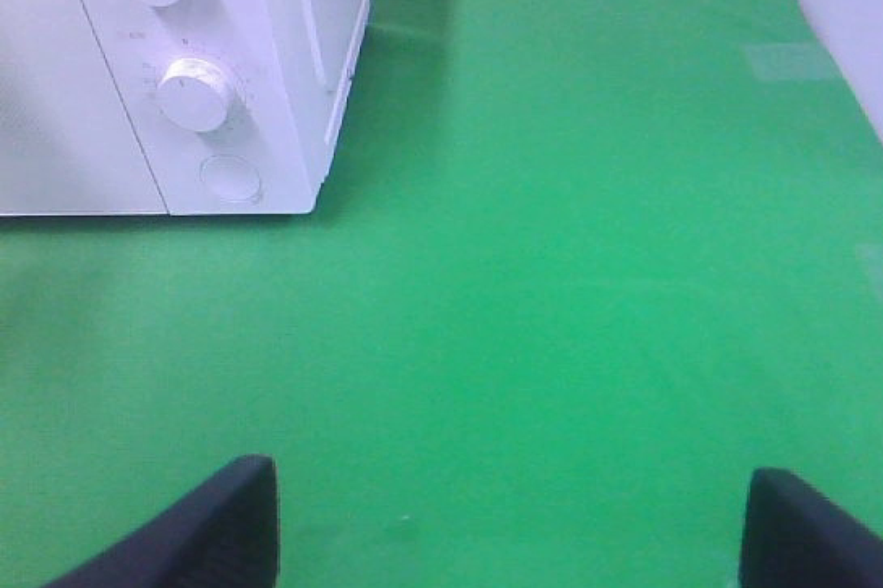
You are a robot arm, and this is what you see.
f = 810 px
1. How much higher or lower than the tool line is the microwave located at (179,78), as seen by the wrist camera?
up: 0.032 metres
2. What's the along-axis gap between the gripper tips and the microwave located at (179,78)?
0.341 metres
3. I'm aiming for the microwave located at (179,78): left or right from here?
left
